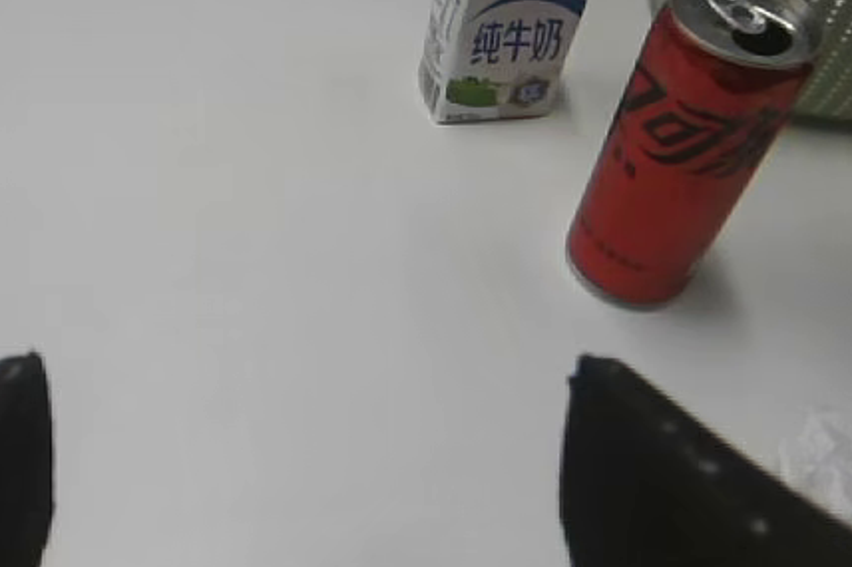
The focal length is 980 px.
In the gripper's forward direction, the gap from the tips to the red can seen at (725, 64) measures 9.0 inches.
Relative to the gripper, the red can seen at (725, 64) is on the right.
